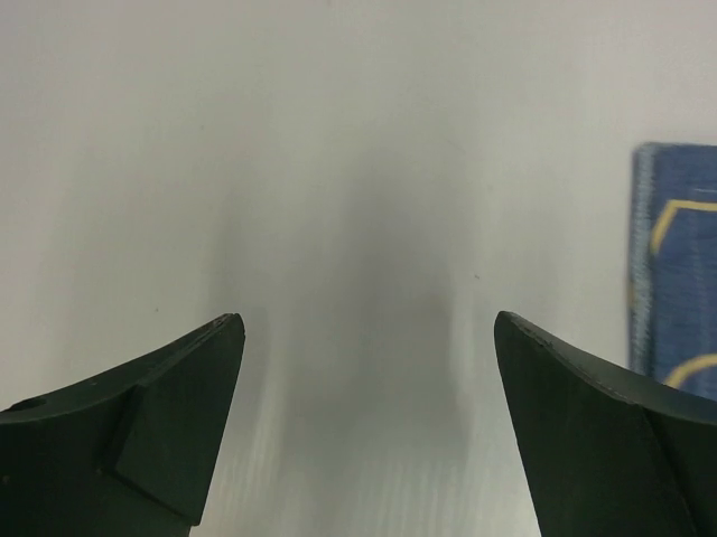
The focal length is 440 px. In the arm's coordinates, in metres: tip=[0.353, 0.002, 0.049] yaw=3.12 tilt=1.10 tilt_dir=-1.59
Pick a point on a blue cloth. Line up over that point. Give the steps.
Blue cloth: at (673, 235)
Going straight down, the gripper lands at: (369, 333)
Error right in the picture ~ 0.126 m
Error up in the picture ~ 0.039 m
Picture right, in the arm's axes = (cos(yaw), sin(yaw)) = (cos(3.12), sin(3.12)) = (-1.000, 0.022)
Picture up, in the arm's axes = (-sin(yaw), cos(yaw)) = (-0.022, -1.000)
Move = error right * picture right + error up * picture up = 0.126 * (-1.000, 0.022) + 0.039 * (-0.022, -1.000) = (-0.127, -0.036) m
Target = tip + move = (0.353, 0.002) + (-0.127, -0.036) = (0.226, -0.034) m
Length of the move = sqrt((-0.127)**2 + (-0.036)**2) = 0.132 m
Lined up to begin with (within 0.02 m)? 0.132 >= 0.02, so no
